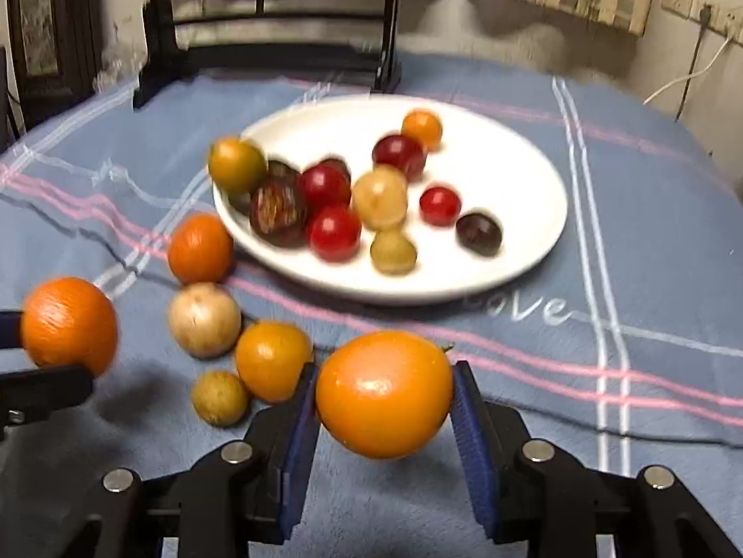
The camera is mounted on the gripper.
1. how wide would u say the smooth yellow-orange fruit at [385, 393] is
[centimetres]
3.6 cm or so.
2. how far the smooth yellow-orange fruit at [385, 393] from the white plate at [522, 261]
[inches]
Estimated: 6.0 in.
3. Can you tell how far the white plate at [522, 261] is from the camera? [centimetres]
Depth: 22.5 cm.
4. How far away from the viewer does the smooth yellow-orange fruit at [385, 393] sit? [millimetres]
The camera is 98 mm from the smooth yellow-orange fruit at [385, 393].
